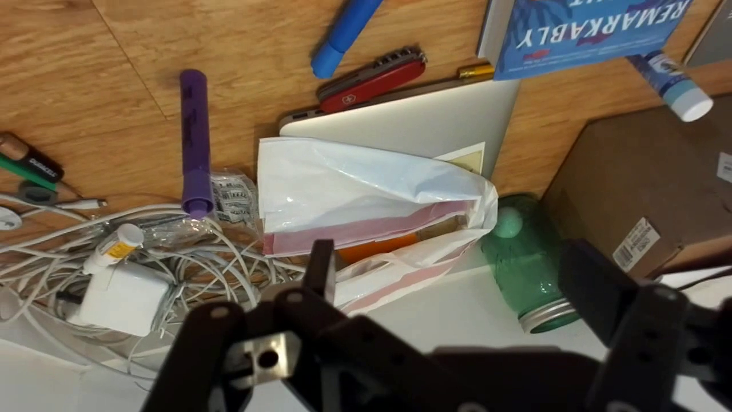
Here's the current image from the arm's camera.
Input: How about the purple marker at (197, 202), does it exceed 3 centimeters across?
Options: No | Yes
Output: No
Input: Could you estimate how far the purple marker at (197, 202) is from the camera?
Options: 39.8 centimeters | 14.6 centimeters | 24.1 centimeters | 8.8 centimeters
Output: 24.1 centimeters
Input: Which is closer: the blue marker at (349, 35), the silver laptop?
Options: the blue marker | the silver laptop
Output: the blue marker
